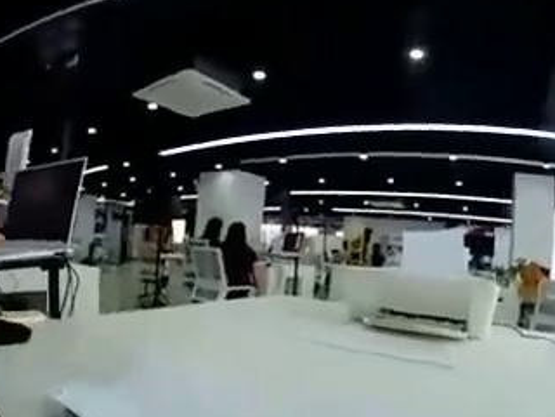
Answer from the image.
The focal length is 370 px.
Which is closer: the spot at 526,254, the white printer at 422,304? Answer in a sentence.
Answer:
Between the spot at 526,254 and the white printer at 422,304, the lens is nearest to the white printer at 422,304.
